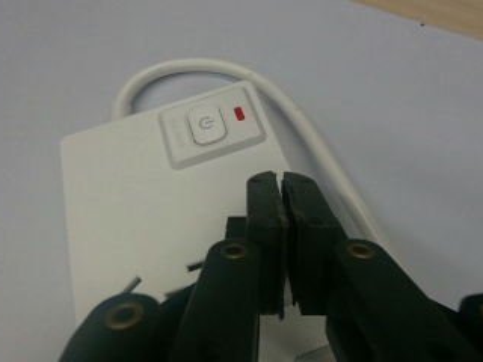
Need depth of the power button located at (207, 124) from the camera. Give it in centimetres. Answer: Roughly 12.9 cm from the viewpoint.
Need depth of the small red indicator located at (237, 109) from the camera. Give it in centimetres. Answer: Roughly 13.2 cm from the viewpoint.
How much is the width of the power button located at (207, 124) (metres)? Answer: I'd estimate 0.013 m.
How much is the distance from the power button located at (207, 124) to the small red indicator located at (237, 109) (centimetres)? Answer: Looks like 1.4 cm.
